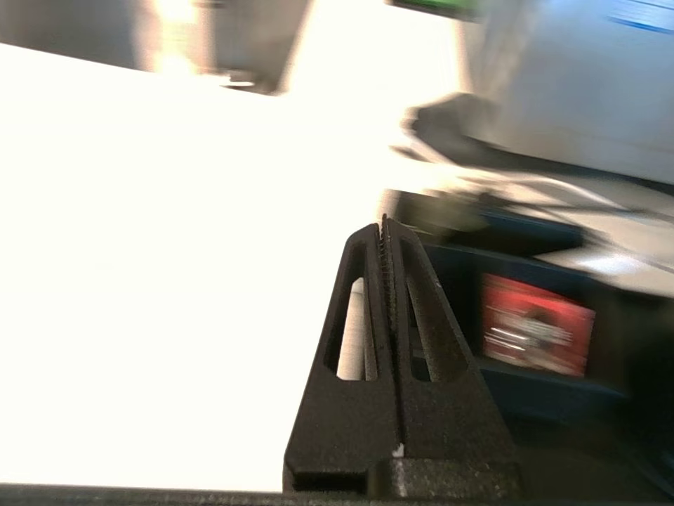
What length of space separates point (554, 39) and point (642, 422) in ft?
1.116

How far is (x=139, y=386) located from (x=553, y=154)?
0.475m

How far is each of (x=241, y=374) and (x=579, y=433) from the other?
23.4cm

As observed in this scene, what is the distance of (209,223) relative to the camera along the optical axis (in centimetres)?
40.6

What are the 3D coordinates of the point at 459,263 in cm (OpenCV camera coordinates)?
(8.3, 0.8, 30.4)

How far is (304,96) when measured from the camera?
57.4 cm

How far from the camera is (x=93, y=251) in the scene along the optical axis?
1.211 feet

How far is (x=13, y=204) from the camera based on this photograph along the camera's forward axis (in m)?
0.393

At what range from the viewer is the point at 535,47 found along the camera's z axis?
1.422 ft

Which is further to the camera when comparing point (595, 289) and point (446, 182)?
point (446, 182)

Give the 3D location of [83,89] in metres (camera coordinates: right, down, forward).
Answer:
(-0.292, -0.188, 0.525)

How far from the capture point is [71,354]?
12.15 inches

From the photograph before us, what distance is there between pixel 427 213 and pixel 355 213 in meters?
0.137

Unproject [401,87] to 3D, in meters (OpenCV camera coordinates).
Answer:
(0.090, -0.228, 0.626)

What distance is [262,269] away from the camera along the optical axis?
37.8 cm

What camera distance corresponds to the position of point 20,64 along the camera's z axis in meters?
0.550

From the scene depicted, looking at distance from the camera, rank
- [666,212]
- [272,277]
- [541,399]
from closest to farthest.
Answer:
1. [541,399]
2. [272,277]
3. [666,212]

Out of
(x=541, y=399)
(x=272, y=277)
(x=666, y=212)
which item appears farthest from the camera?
(x=666, y=212)

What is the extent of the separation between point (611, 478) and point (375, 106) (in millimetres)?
459

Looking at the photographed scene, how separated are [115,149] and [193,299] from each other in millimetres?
207

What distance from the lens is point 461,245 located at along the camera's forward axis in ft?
1.019

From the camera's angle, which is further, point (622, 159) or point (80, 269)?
point (622, 159)
